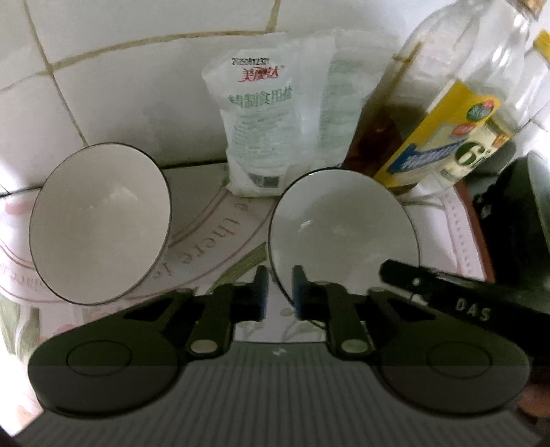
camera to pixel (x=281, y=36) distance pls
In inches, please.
4.6

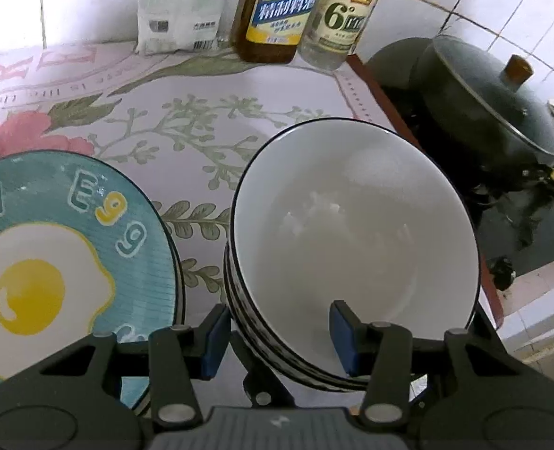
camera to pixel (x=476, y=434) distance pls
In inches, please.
1.9

